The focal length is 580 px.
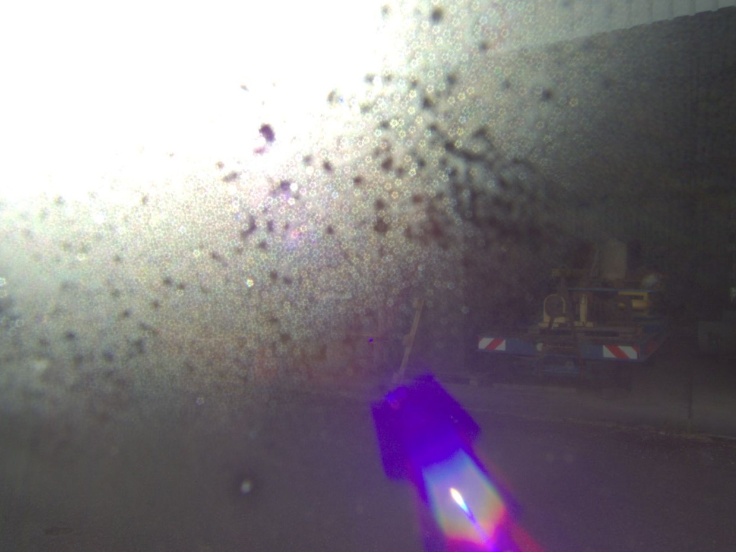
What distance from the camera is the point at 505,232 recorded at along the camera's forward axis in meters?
9.96

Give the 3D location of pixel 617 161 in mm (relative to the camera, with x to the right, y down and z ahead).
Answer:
(6616, -2913, 15975)

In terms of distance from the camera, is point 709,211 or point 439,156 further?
point 709,211

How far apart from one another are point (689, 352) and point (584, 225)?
28.7 ft

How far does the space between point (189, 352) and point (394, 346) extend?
3.71 m

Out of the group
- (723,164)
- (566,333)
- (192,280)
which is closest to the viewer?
(566,333)

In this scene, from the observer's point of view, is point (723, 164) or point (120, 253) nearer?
point (723, 164)

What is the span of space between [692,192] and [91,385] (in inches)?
567

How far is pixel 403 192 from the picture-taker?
58.5 ft

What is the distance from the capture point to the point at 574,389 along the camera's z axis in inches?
298

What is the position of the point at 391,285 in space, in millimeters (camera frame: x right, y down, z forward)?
(357, 148, 9382)

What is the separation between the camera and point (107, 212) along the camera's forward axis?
26109 millimetres

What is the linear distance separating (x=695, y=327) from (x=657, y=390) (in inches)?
217

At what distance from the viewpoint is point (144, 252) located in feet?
63.7

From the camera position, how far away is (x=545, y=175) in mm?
17484

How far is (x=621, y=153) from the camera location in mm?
15253

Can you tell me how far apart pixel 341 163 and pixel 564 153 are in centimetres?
610

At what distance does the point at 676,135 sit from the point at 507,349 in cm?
880

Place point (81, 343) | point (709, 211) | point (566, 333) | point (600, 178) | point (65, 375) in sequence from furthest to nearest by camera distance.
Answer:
point (709, 211), point (600, 178), point (81, 343), point (65, 375), point (566, 333)

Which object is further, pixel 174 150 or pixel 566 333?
pixel 174 150

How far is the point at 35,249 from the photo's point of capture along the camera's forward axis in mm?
16879

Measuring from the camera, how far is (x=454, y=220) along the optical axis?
814cm

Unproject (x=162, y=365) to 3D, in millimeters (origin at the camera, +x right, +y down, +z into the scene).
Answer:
(-3433, 1426, 9519)
